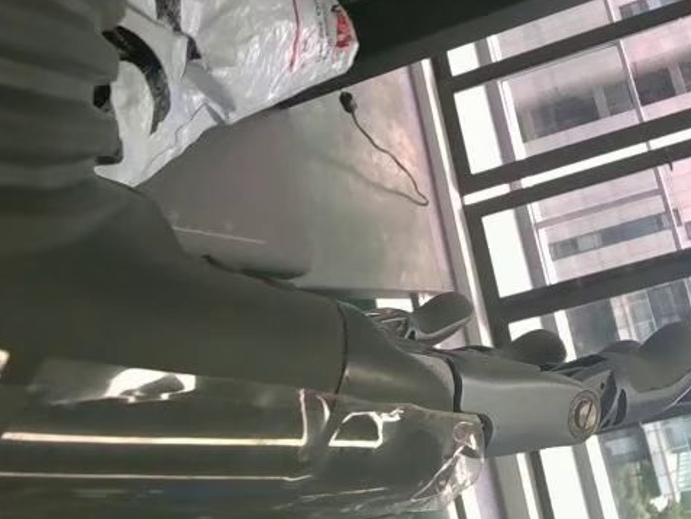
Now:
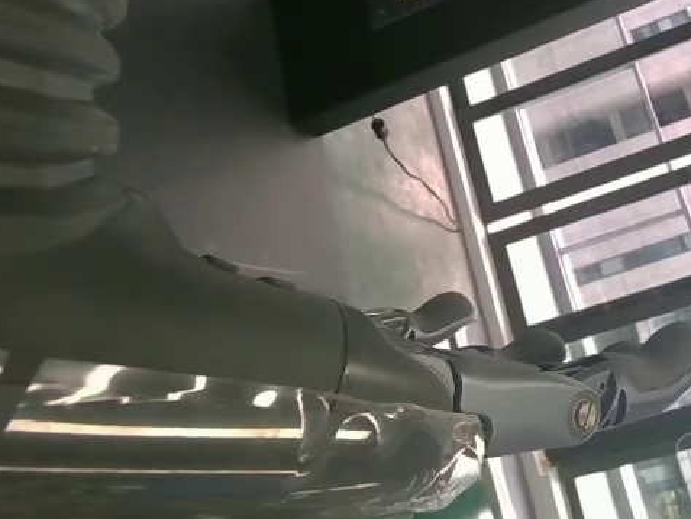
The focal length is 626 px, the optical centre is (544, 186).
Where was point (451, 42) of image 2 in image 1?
[418, 23]
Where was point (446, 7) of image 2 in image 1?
out of view
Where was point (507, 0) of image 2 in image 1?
out of view
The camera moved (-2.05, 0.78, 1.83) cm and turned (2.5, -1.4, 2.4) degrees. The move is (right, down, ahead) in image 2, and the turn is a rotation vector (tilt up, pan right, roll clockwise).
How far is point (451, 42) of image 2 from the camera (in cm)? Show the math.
Match in image 1: (418, 23)
Lens distortion: small
Corrected for the turn = (418, 23) rotated by (-2.5, 1.4, -2.4) degrees = (429, 58)
Disparity in x = 429 - 451 = -22 px
Pixels from centre = 429 - 544 = -115 px
Depth = (focal length * move right - pixels from centre * move ahead) / disparity = (626 * (-2.05) - (-115) * 1.83) / (-22) = (-1283.3 - (-210.45)) / (-22) = -1072.85 / (-22) = 48.8 cm
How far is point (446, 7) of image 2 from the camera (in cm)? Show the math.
Match in image 1: out of view, so can't triangulate
Depth ≈ 48.4 cm
